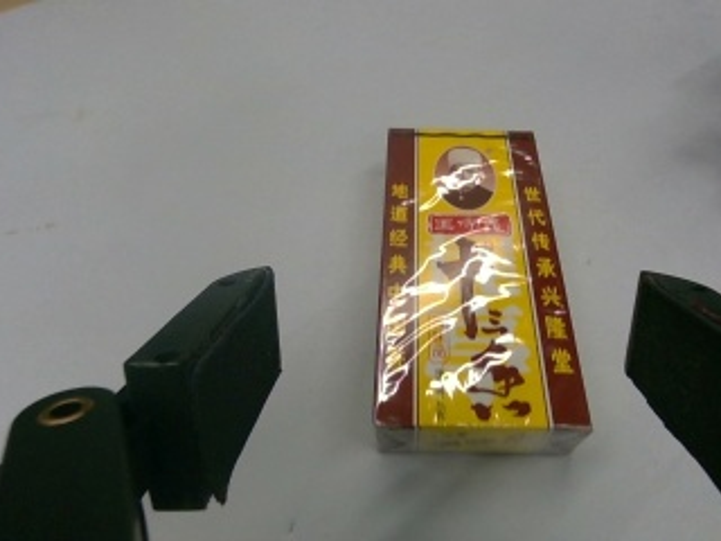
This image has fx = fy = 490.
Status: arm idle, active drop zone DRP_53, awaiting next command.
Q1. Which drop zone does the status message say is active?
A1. The active drop zone is DRP_53.

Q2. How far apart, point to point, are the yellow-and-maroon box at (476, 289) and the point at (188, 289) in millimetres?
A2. Close to 137 mm.

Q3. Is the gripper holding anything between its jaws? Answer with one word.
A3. No

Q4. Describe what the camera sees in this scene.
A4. A small rectangular package in shiny clear wrap lies on a plain pale surface, with Chinese writing and a small oval portrait on its top face. The dark jaws of a gripper are visible on the left and right, open on either side of the package without touching it.

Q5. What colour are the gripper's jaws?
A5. Black or very dark

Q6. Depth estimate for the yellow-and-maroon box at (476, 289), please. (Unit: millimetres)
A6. 200 mm, roughly.

